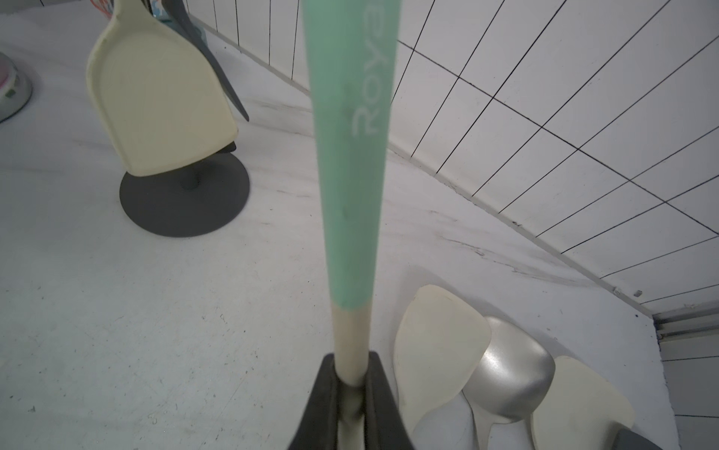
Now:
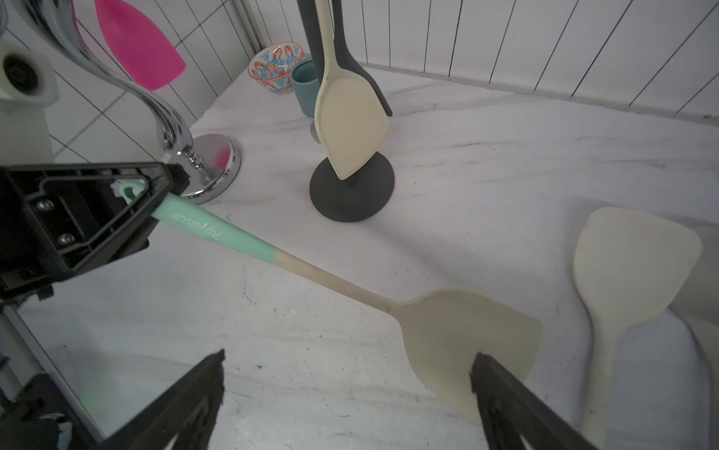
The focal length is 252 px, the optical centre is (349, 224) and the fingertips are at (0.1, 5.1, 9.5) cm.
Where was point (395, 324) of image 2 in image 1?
[173, 395]
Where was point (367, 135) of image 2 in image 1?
[195, 131]
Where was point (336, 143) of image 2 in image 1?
[127, 121]
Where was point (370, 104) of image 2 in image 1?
[210, 90]
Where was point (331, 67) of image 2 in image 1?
[129, 6]
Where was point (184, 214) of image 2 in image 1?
out of view
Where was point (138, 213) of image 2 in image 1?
out of view
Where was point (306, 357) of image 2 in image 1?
out of view
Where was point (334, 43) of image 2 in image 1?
out of view
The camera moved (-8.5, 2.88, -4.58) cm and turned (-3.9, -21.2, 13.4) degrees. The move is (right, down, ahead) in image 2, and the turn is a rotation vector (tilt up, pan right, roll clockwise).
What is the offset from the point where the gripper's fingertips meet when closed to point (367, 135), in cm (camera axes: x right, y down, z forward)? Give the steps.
In image 1: (195, 131)
Lens distortion: small
Without the rotation = (195, 131) rotated by (3.9, 21.2, -13.4) degrees = (285, 150)
Shift in x = 285 − 367 = -82 px
Pixels from centre = 285 − 349 = -64 px
Depth = (focal length × move right − pixels from centre × move ahead) ÷ shift = (252 × (-8.5) − (-64) × (-4.58)) ÷ (-82) = (-2142 − 293.12) ÷ (-82) = -2435.12 ÷ (-82) = 29.7 cm
Right of the camera ≈ 2.2 cm
Down from the camera ≈ -9.8 cm
Offset = (right, down, depth) − fingertips = (2.2, -9.8, 29.7) − (0.1, 5.1, 9.5) = (2.1, -14.9, 20.2) cm
Would the fingertips close on that exact spot? no
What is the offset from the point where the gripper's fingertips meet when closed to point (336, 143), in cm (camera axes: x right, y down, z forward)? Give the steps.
In image 1: (127, 121)
Lens distortion: small
Without the rotation = (127, 121) rotated by (3.9, 21.2, -13.4) degrees = (238, 160)
Shift in x = 238 − 336 = -98 px
Pixels from centre = 238 − 349 = -111 px
Depth = (focal length × move right − pixels from centre × move ahead) ÷ shift = (252 × (-8.5) − (-111) × (-4.58)) ÷ (-98) = (-2142 − 508.38) ÷ (-98) = -2650.38 ÷ (-98) = 27.0 cm
Right of the camera ≈ -1.4 cm
Down from the camera ≈ -8.1 cm
Offset = (right, down, depth) − fingertips = (-1.4, -8.1, 27.0) − (0.1, 5.1, 9.5) = (-1.5, -13.2, 17.5) cm
Would the fingertips close on that exact spot? no
